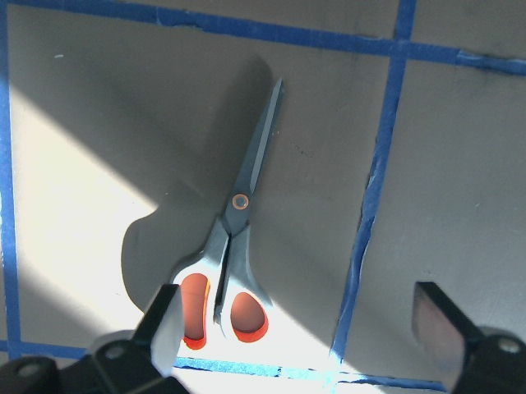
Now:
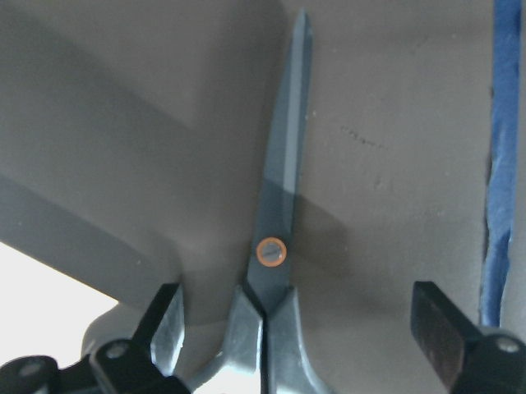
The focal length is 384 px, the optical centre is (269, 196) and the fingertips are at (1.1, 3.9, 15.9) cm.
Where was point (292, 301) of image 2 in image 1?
[247, 231]
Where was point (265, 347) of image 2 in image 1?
[227, 252]
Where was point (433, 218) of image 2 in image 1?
[332, 201]
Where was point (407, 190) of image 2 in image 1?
[321, 183]
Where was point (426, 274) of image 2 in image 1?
[324, 231]
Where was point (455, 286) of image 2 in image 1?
[339, 241]
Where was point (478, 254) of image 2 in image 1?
[355, 226]
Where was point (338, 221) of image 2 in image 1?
[280, 192]
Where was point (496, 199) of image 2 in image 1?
[369, 198]
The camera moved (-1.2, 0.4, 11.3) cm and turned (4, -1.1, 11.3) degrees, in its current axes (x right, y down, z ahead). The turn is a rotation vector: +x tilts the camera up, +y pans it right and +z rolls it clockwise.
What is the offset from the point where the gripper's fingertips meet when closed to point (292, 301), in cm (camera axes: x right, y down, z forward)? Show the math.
Same point in image 1: (247, 231)
Lens distortion: small
With the camera's turn undone = (247, 231) rotated by (-4, 1.1, -11.3) degrees = (264, 261)
Disparity in y = 261 - 301 = -40 px
Pixels from centre = 261 - 196 = 65 px
Depth = (focal length * move down - pixels from centre * move ahead) / disparity = (384 * 0.4 - 65 * 11.3) / (-40) = (153.6 - 734.5) / (-40) = -580.9 / (-40) = 14.5 cm
Right of the camera = (x - centre x) * depth / focal length = (292 - 269) * 14.5 / 384 = 0.9 cm
Down from the camera = (y - centre y) * depth / focal length = (301 - 196) * 14.5 / 384 = 4.0 cm
From the fingertips = (right, down, depth) - fingertips = (0.9, 4.0, 14.5) - (1.1, 3.9, 15.9) = (-0.2, 0.1, -1.4) cm
Between the fingers? yes
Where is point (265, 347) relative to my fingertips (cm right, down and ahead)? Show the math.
Same point in image 1: (227, 252)
Lens distortion: small
With the camera's turn undone = (227, 252) rotated by (-4, 1.1, -11.3) degrees = (248, 286)
Disparity in y = 286 - 347 = -61 px
Pixels from centre = 286 - 196 = 90 px
Depth = (focal length * move down - pixels from centre * move ahead) / disparity = (384 * 0.4 - 90 * 11.3) / (-61) = (153.6 - 1017) / (-61) = -863.4 / (-61) = 14.2 cm
Right of the camera = (x - centre x) * depth / focal length = (265 - 269) * 14.2 / 384 = -0.1 cm
Down from the camera = (y - centre y) * depth / focal length = (347 - 196) * 14.2 / 384 = 5.6 cm
From the fingertips = (right, down, depth) - fingertips = (-0.1, 5.6, 14.2) - (1.1, 3.9, 15.9) = (-1.2, 1.7, -1.7) cm
Between the fingers? maybe
